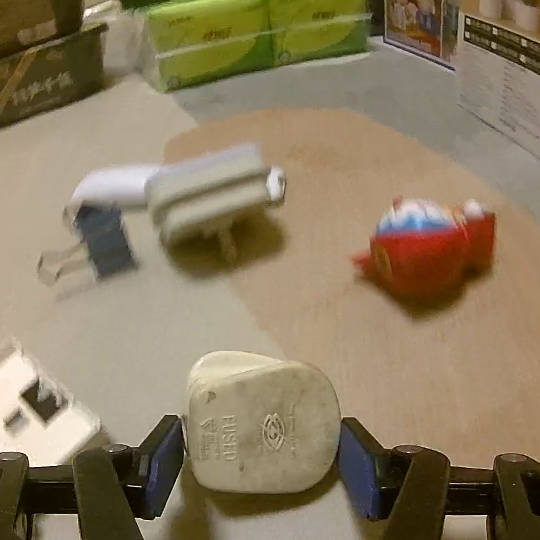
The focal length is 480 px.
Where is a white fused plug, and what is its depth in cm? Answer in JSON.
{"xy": [263, 434], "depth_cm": 13.0}
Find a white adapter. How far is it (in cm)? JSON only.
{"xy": [208, 207], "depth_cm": 22.3}
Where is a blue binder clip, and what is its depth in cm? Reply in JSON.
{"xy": [105, 245], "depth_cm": 24.8}
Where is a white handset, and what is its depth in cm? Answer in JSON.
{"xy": [115, 185], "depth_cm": 30.1}
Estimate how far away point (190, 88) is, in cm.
46.7
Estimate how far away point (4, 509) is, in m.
0.07
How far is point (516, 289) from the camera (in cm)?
22.0
